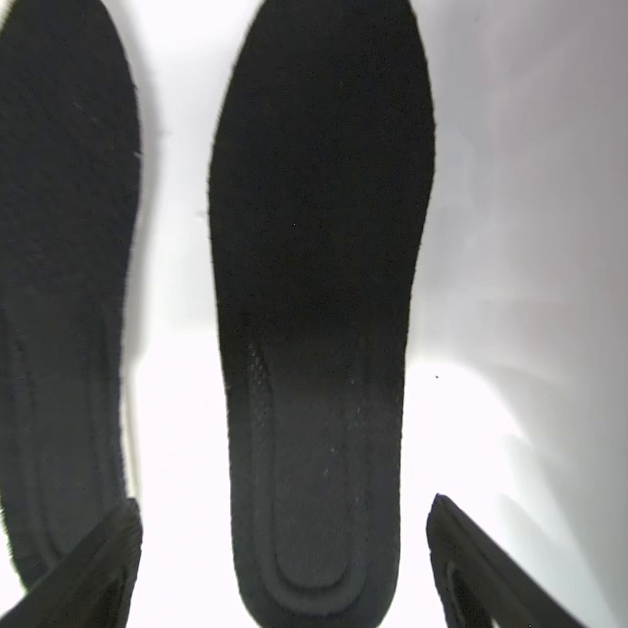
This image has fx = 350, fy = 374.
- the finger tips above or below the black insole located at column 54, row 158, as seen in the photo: below
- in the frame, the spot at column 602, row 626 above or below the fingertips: below
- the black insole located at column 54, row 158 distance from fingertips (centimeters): 14
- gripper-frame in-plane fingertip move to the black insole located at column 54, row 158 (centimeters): 8 to the left and 8 up
